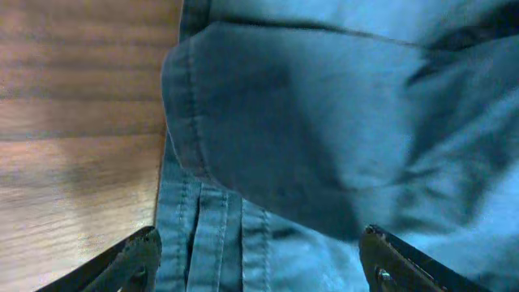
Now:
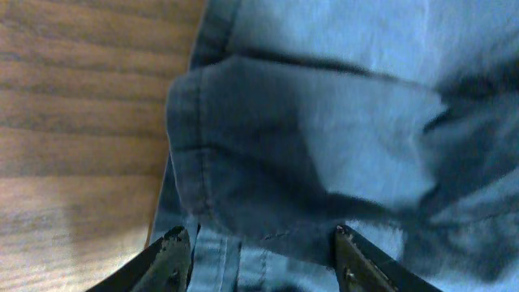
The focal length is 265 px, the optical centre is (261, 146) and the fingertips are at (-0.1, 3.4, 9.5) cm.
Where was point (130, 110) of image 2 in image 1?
[133, 78]
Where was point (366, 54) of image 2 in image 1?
[338, 13]
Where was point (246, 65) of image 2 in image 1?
[229, 30]
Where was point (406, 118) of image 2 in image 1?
[385, 73]
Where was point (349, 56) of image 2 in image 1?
[322, 15]
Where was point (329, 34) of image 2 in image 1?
out of view
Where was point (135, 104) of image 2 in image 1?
[136, 72]
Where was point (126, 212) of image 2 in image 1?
[136, 165]
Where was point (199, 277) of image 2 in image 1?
[205, 220]
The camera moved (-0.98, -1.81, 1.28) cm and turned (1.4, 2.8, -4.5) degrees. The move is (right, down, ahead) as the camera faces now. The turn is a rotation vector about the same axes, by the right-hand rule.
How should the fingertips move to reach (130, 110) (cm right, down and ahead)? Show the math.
Same point in image 1: (133, 78)
Lens distortion: small
Without the rotation = (133, 78) rotated by (-1.4, -2.8, 4.5) degrees = (123, 73)
Shift in y = 73 − 110 = -37 px
Pixels from centre = 73 − 146 = -73 px
Depth = (focal length × move down − pixels from centre × move ahead) / shift = (265 × (-1.81) − (-73) × 1.28) / (-37) = (-479.65 − (-93.44)) / (-37) = -386.21 / (-37) = 10.4 cm
Right of the camera = (x − centre x) × depth / focal length = (130 − 261) × 10.4 / 265 = -5.1 cm
Down from the camera = (y − centre y) × depth / focal length = (110 − 146) × 10.4 / 265 = -1.4 cm
Offset = (right, down, depth) − fingertips = (-5.1, -1.4, 10.4) − (-0.1, 3.4, 9.5) = (-5.0, -4.8, 0.9) cm
Between the fingers? no
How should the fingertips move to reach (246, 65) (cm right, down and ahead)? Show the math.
Same point in image 1: (229, 30)
Lens distortion: small
Without the rotation = (229, 30) rotated by (-1.4, -2.8, 4.5) degrees = (225, 34)
Shift in y = 34 − 65 = -31 px
Pixels from centre = 34 − 146 = -112 px
Depth = (focal length × move down − pixels from centre × move ahead) / shift = (265 × (-1.81) − (-112) × 1.28) / (-31) = (-479.65 − (-143.36)) / (-31) = -336.29 / (-31) = 10.8 cm
Right of the camera = (x − centre x) × depth / focal length = (246 − 261) × 10.8 / 265 = -0.6 cm
Down from the camera = (y − centre y) × depth / focal length = (65 − 146) × 10.8 / 265 = -3.3 cm
Offset = (right, down, depth) − fingertips = (-0.6, -3.3, 10.8) − (-0.1, 3.4, 9.5) = (-0.5, -6.7, 1.3) cm
Between the fingers? no
